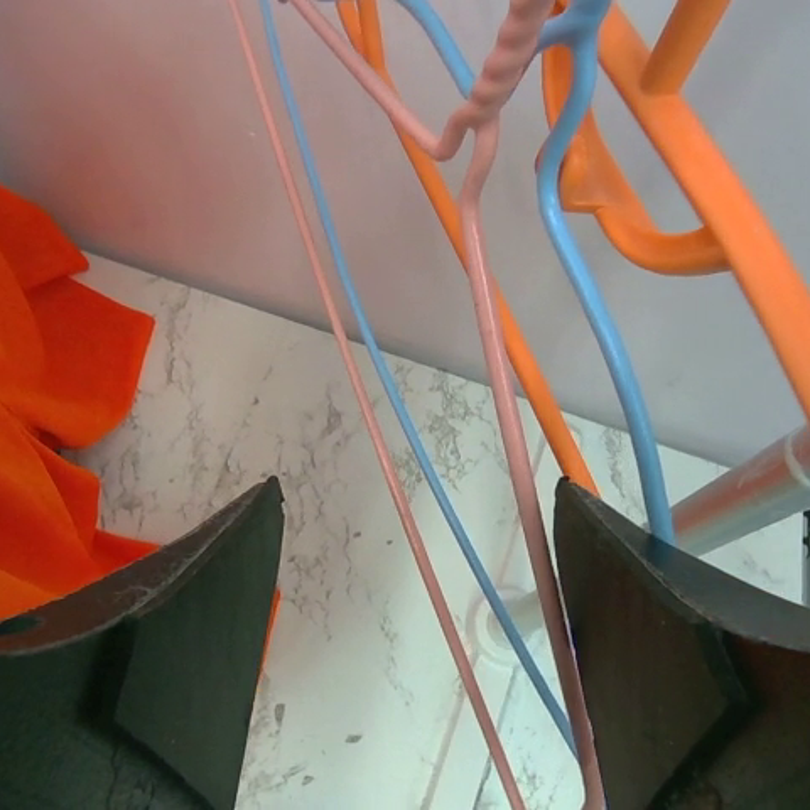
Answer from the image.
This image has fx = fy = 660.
> Is the fabric at (x=2, y=527) leftward or rightward of the gripper?
left
> what's the forward distance to the fabric at (x=2, y=527) from the fingertips along the tool axis
In cm, please.
7.5
